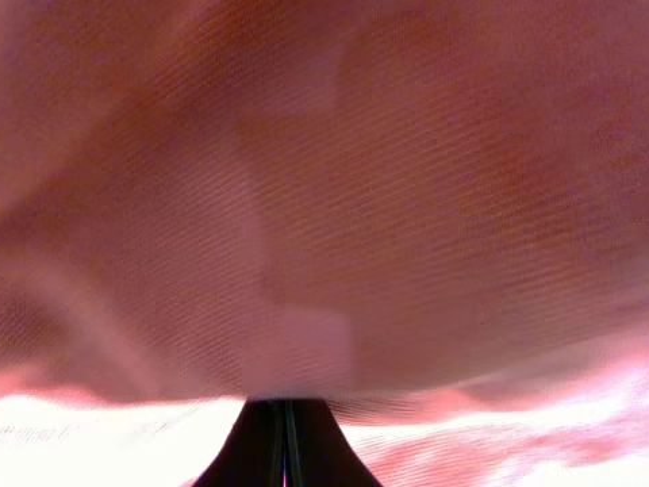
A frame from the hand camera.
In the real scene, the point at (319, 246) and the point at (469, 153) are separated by 29 millimetres, point to point.
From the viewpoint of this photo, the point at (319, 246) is 78 millimetres away.
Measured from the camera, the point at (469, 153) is 71 millimetres away.
